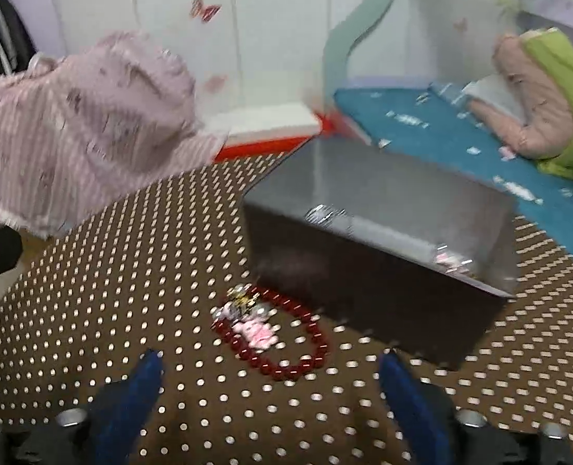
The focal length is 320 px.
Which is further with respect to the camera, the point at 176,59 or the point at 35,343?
the point at 176,59

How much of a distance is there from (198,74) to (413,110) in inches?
36.31

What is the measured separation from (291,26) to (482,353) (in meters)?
1.407

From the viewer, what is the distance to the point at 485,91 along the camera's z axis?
106.5cm

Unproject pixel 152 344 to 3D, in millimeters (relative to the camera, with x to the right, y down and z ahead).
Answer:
(-83, 68, 177)

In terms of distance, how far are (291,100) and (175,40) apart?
59.5 centimetres

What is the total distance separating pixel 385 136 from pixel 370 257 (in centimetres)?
99.5

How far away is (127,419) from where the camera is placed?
0.223ft

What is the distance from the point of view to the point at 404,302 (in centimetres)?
14.4

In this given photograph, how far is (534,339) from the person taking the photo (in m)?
0.161

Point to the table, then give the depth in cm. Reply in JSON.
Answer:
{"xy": [115, 346], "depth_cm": 17.6}

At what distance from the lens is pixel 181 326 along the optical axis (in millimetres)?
187

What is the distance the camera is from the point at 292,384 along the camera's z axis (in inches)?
6.19

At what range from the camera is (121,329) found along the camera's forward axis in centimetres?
18.5

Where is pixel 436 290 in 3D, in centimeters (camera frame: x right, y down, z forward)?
(6.6, 2.4, 12.9)

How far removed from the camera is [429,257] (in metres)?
0.219

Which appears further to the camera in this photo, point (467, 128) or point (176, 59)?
point (467, 128)
